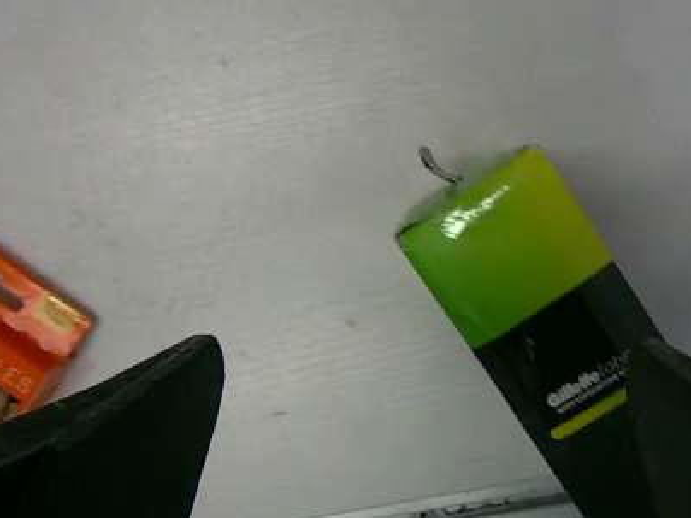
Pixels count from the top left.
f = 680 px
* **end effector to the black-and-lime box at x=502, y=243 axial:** 54 mm
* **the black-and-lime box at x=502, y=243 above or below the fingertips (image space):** Above
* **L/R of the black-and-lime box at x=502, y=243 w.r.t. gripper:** Right
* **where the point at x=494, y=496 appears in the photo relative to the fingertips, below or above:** Below
